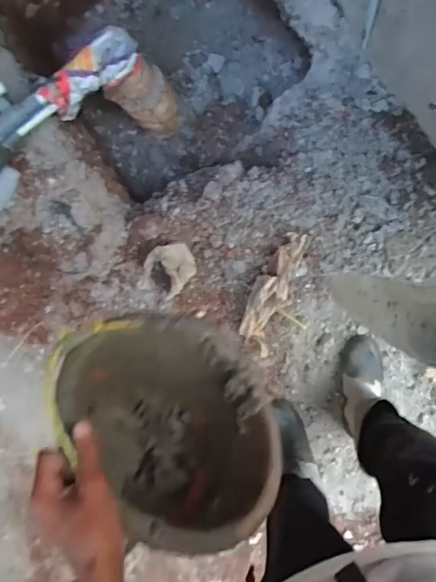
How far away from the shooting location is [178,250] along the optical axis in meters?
1.288

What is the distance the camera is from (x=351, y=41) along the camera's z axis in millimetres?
1229

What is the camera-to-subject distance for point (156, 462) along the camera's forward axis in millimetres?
680

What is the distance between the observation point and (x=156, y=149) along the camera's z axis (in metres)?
1.610

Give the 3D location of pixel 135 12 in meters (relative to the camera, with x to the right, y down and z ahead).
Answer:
(-0.297, -1.000, 1.646)

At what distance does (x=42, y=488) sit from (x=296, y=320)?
2.966ft

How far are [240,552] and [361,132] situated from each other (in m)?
1.164

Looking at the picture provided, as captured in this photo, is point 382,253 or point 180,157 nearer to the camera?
point 382,253

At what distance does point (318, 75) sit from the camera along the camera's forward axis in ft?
4.189

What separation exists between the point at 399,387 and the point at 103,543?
3.213 ft

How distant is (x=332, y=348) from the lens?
47.82 inches

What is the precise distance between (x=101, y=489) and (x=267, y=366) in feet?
2.747

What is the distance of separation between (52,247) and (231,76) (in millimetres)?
840

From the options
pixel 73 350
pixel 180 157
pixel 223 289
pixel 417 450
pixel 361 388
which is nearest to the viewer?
pixel 73 350

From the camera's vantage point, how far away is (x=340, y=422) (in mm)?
1207

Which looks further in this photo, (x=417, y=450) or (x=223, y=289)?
(x=223, y=289)

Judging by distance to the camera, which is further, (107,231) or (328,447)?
(107,231)

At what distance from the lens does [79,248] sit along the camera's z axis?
1.324 m

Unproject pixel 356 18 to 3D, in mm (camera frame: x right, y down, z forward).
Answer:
(345, -677, 1138)

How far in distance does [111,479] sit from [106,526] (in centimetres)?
30.6

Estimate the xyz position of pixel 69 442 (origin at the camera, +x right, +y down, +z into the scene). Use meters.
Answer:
(-0.143, 0.145, 0.440)

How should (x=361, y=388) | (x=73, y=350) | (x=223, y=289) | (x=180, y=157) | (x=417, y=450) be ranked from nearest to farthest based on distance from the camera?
1. (x=73, y=350)
2. (x=417, y=450)
3. (x=361, y=388)
4. (x=223, y=289)
5. (x=180, y=157)

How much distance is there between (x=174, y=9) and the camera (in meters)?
1.601
